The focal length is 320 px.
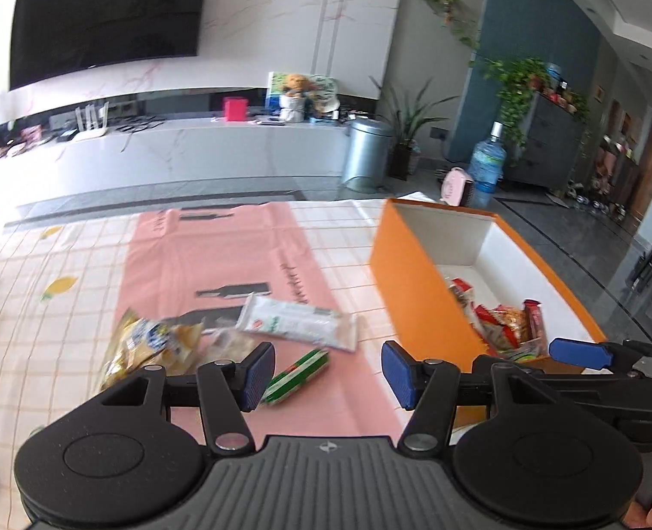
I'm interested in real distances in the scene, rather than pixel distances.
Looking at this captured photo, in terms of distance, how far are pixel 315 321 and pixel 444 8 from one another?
93.75 inches

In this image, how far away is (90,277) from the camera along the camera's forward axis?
1.199 ft

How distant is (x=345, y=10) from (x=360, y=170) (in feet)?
3.375

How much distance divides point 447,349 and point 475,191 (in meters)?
2.291

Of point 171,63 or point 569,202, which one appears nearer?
point 171,63

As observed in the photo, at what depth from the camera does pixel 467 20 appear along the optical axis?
1674 millimetres

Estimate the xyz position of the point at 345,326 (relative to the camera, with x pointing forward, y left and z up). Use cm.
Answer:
(36.7, -2.2, -7.1)

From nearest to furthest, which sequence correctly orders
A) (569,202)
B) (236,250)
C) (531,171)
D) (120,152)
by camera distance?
(236,250), (120,152), (531,171), (569,202)

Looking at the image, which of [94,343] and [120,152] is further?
[120,152]

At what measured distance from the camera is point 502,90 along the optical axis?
2.094 meters

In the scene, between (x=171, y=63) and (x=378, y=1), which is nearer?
(x=171, y=63)

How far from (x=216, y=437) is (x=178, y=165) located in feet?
5.628

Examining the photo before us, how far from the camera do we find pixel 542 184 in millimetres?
2592

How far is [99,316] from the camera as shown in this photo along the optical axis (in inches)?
12.55

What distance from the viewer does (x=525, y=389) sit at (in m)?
0.077

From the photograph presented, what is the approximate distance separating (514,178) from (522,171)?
0.113 m

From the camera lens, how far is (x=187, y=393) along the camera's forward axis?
0.088 metres

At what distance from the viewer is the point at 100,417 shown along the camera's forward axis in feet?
0.185

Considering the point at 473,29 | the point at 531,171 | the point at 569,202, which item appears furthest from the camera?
the point at 569,202

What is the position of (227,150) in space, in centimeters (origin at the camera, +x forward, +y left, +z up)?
(156.4, 51.9, 60.5)

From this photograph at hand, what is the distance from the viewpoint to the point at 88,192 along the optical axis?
134.3cm

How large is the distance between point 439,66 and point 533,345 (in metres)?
2.241

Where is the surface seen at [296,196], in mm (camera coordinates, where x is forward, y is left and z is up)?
(1603, 149, 346)
